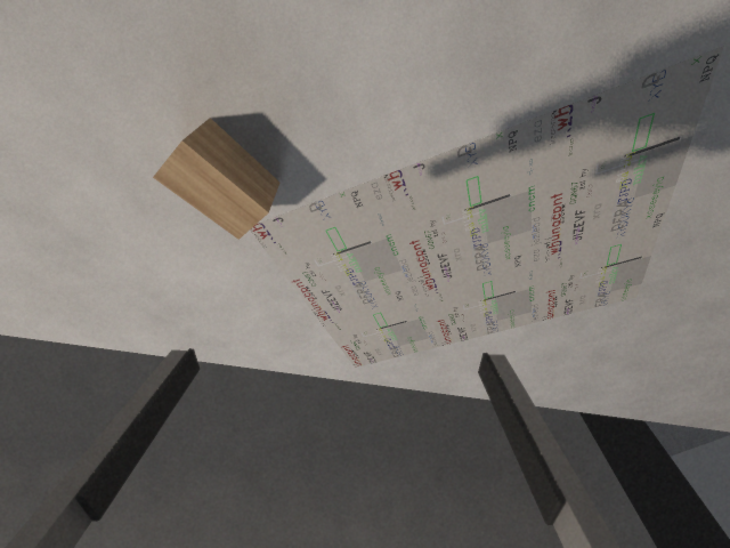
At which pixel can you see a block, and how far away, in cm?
[219,179], 15.5 cm

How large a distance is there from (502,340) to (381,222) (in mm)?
210

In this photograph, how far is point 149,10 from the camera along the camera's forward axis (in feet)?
0.46

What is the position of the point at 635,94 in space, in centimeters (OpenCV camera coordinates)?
(15.6, -10.4, 17.3)

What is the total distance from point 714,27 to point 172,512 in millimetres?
741

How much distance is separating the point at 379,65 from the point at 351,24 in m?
0.02

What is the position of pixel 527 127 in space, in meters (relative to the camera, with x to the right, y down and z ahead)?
(0.099, -0.089, 0.183)

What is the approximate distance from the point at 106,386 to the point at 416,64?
70.0 cm

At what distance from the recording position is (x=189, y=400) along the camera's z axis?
571 millimetres

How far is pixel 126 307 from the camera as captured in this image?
0.27 m

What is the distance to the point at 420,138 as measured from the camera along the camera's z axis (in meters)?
0.18

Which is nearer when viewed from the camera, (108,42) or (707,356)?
(108,42)

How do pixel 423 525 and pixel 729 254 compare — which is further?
pixel 423 525

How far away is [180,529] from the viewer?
444mm

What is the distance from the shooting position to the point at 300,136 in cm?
18.0

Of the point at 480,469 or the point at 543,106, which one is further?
the point at 480,469

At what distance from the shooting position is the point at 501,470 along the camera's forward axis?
0.68 m

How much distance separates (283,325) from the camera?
297mm
